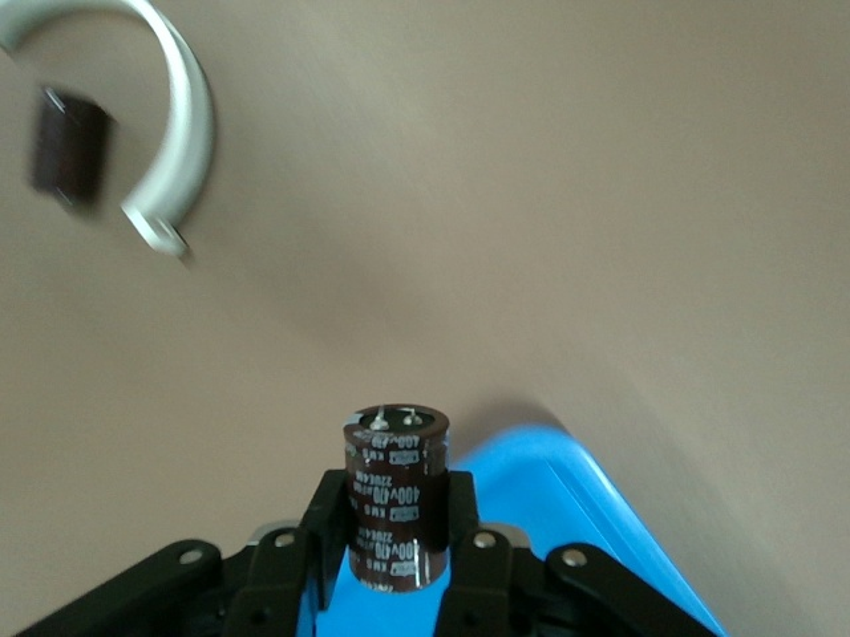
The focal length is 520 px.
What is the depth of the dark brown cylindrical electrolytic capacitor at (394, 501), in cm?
14.7
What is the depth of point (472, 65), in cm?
28.8
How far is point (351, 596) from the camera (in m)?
0.315
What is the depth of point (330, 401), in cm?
31.2
